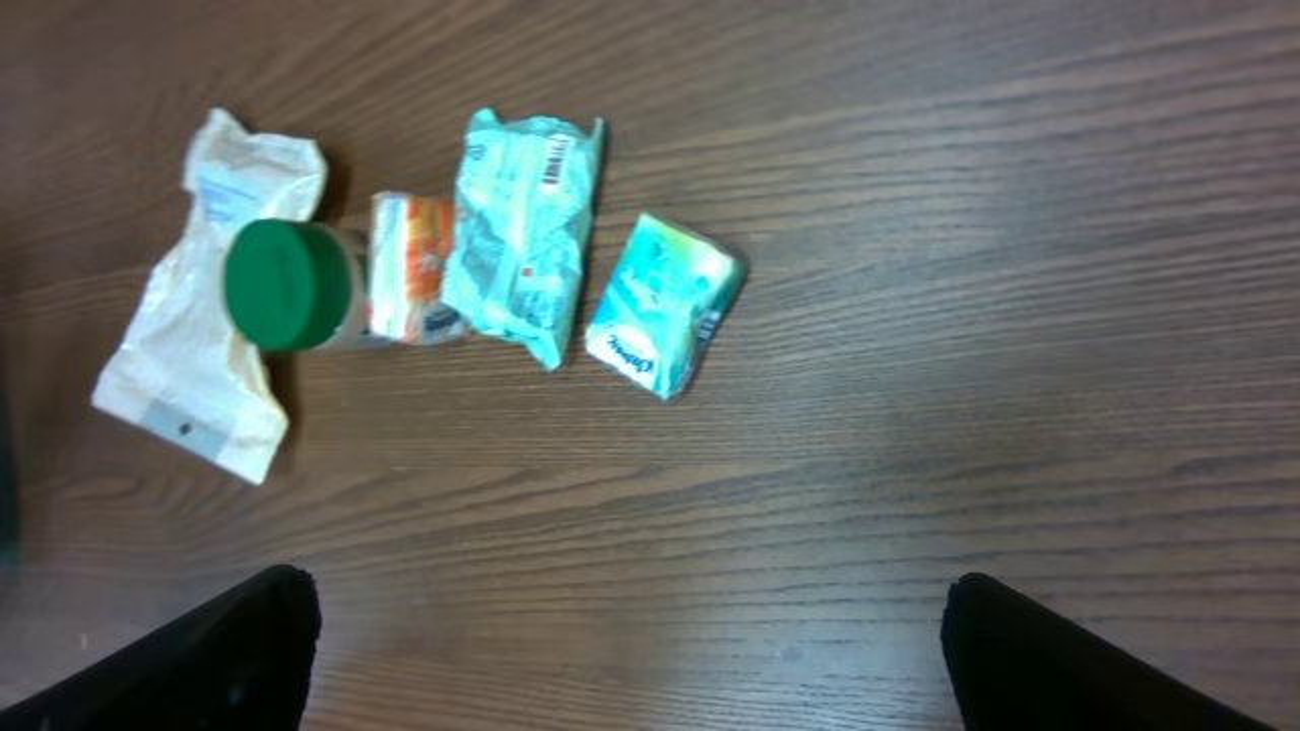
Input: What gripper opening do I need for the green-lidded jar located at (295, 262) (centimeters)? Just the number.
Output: 7.1
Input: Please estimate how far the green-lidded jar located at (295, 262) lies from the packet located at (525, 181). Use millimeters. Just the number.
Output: 119
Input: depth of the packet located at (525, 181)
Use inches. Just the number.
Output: 13.4
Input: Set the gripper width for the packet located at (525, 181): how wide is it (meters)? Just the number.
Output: 0.067
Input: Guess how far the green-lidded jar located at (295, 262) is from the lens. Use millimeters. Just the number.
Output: 319
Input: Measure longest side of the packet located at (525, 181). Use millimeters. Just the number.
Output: 119
